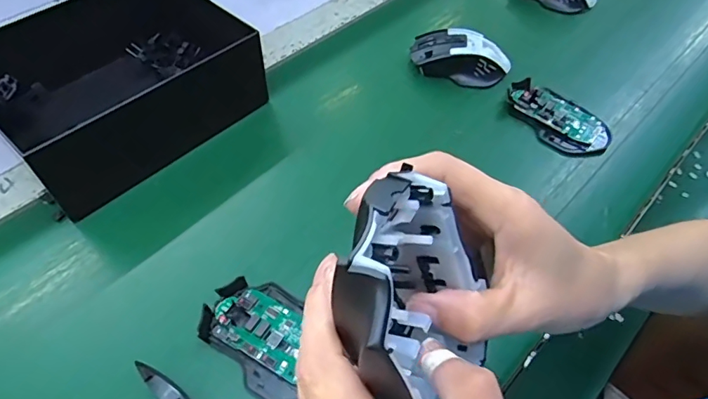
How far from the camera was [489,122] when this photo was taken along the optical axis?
21.34 inches

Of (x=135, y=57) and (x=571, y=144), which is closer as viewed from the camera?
(x=571, y=144)

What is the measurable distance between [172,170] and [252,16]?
9.64 inches

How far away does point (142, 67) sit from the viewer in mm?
538

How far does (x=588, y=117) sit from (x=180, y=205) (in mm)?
439

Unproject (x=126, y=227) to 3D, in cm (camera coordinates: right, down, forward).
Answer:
(-21.6, 2.6, 45.8)

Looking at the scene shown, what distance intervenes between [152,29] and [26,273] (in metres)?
0.303

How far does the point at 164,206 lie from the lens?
1.579 feet

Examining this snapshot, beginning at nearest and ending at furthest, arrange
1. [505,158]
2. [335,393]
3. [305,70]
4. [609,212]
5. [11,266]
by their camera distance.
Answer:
1. [335,393]
2. [11,266]
3. [609,212]
4. [505,158]
5. [305,70]

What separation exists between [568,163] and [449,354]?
371 mm

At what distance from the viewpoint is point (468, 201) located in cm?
19.8

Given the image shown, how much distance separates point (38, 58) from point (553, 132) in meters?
0.545

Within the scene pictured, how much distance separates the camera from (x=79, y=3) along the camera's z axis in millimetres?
515

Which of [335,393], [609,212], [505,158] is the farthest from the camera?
[505,158]

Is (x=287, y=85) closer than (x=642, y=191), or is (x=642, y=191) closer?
(x=642, y=191)

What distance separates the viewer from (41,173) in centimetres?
37.7

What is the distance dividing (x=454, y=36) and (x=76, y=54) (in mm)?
421

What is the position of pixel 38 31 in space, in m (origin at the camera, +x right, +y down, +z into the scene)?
(-0.326, -0.174, 0.500)

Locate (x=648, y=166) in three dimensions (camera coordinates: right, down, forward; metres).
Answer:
(0.304, -0.034, 0.498)

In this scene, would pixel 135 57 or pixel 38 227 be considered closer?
pixel 38 227

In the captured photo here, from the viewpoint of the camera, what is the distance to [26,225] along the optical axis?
428 mm

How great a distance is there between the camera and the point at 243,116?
511 mm

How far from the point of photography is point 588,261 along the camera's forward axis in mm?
218
